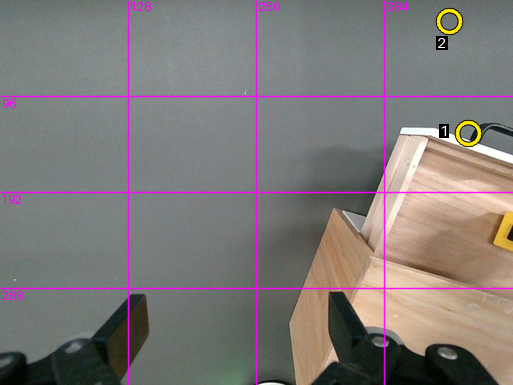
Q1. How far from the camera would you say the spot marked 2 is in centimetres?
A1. 48.0

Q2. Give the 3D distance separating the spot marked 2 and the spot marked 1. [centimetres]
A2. 18.0

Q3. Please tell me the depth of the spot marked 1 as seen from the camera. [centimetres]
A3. 52.3

